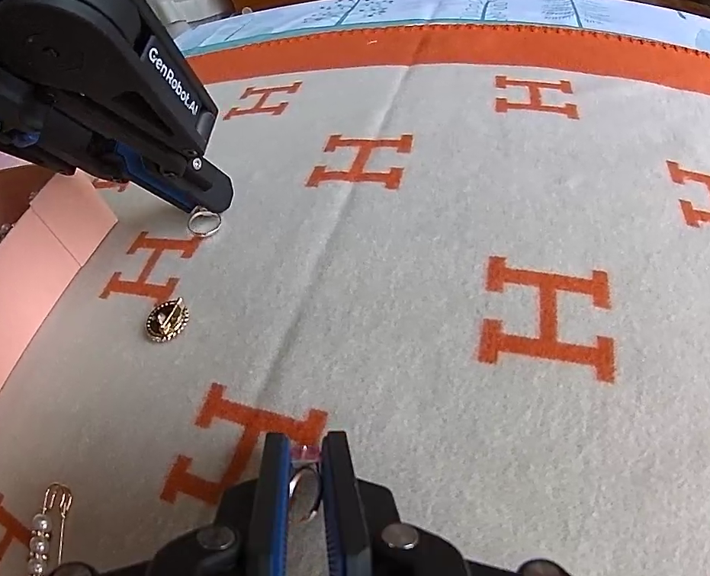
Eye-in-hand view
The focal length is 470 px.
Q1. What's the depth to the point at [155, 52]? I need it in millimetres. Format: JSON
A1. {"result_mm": 102}

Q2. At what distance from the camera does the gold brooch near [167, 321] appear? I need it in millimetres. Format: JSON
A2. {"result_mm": 175}

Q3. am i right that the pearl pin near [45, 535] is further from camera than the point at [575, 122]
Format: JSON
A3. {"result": false}

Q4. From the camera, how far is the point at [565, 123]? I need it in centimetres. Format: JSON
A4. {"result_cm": 21.1}

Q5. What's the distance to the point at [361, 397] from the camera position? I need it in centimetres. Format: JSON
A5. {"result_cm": 14.2}

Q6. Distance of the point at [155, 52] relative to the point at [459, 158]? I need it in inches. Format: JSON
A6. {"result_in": 5.6}

